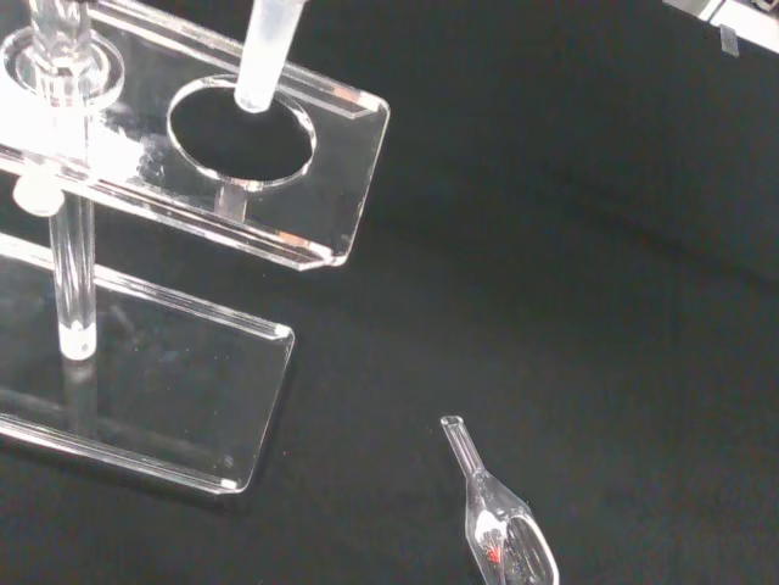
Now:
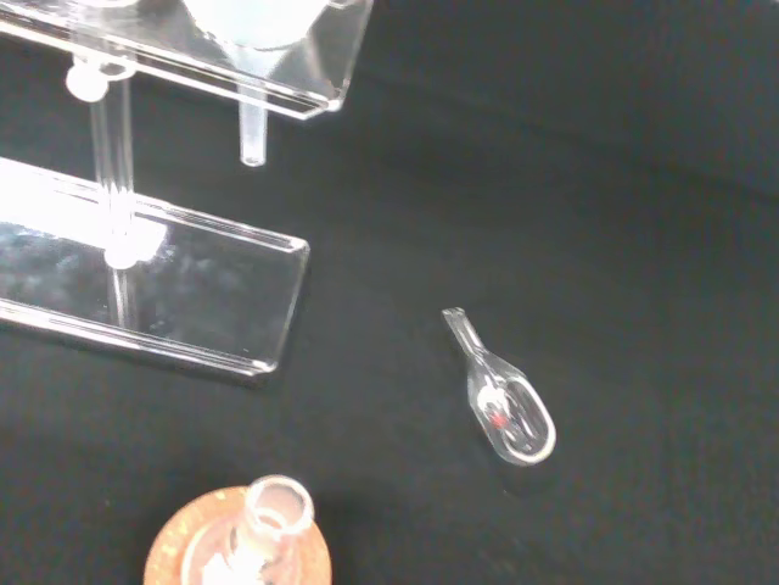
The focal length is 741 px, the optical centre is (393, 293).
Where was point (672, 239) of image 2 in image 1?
[690, 334]
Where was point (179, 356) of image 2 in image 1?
[137, 469]
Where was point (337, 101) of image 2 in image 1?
[344, 257]
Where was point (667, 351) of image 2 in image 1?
[681, 468]
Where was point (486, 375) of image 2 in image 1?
[485, 502]
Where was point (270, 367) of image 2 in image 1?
[241, 488]
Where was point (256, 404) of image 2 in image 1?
[222, 530]
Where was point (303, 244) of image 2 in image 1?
[288, 332]
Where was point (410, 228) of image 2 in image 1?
[409, 313]
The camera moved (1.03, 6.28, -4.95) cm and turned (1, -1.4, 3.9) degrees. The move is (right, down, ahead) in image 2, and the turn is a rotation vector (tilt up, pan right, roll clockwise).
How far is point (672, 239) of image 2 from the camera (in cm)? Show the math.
In image 1: (690, 334)
Lens distortion: small
With the camera's turn undone = (690, 334) rotated by (-1, 1.4, -3.9) degrees = (714, 326)
Disparity in y = 326 - 239 = 87 px
Pixels from centre = 326 - 293 = 33 px
Depth = (focal length · move down - pixels from centre · move ahead) / disparity = (741 · 6.28 - 33 · (-4.95)) / 87 = (4653.48 - (-163.35)) / 87 = 4816.83 / 87 = 55.4 cm
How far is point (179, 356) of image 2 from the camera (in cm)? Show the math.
In image 1: (137, 469)
Lens distortion: small
With the camera's turn undone = (137, 469) rotated by (-1, 1.4, -3.9) degrees = (169, 498)
Disparity in y = 498 - 356 = 142 px
Pixels from centre = 498 - 293 = 205 px
Depth = (focal length · move down - pixels from centre · move ahead) / disparity = (741 · 6.28 - 205 · (-4.95)) / 142 = (4653.48 - (-1014.75)) / 142 = 5668.23 / 142 = 39.9 cm
